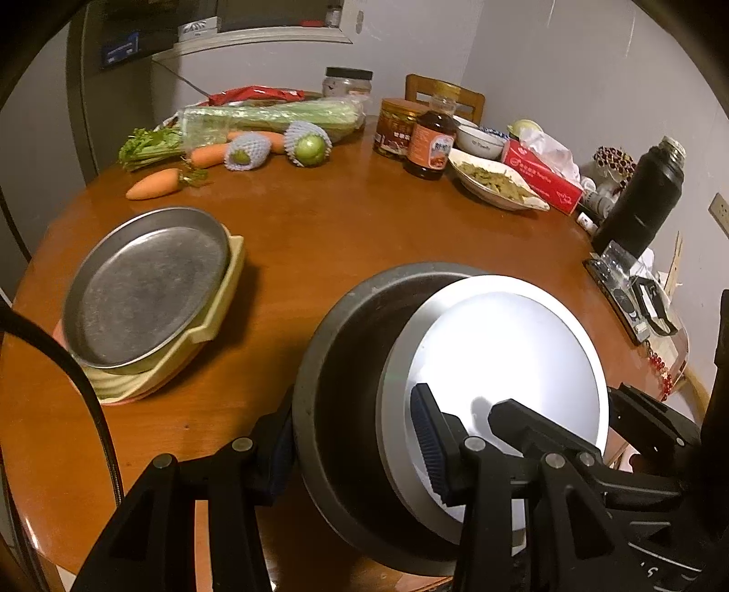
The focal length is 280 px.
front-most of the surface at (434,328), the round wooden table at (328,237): the surface at (434,328)
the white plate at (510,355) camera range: 13 centimetres
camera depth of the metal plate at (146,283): 16 centimetres
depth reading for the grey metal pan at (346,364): 11 centimetres
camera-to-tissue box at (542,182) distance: 42 centimetres
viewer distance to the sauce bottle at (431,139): 32 centimetres
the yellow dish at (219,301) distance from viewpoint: 13 centimetres
